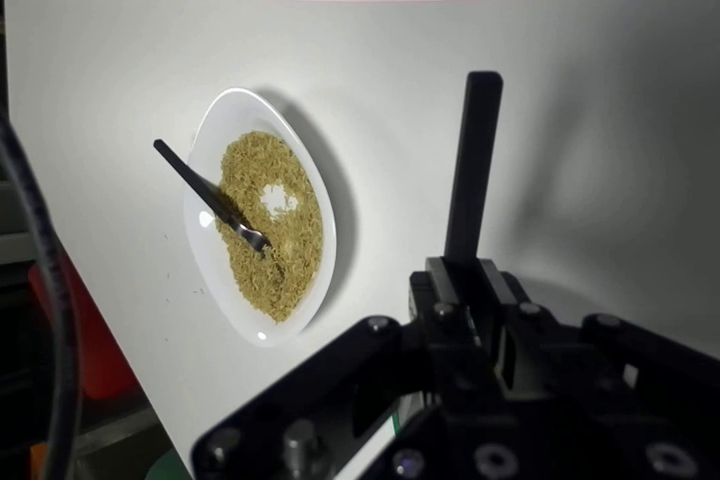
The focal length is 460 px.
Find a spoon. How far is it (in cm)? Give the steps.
Pixel: (257, 241)
Edges: (153, 144), (263, 246)
Apparent size = √((263 - 153)² + (246 - 144)²) = 150 px
Physical size ≈ 15.5 cm
Depth = focal length × physical size / apparent size = 460 × 15.5 / 150 = 47.5 cm
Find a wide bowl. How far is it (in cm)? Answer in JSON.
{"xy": [239, 114], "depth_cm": 40.7}
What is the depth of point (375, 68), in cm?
32.7
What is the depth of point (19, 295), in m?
4.87
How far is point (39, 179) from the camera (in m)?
0.99
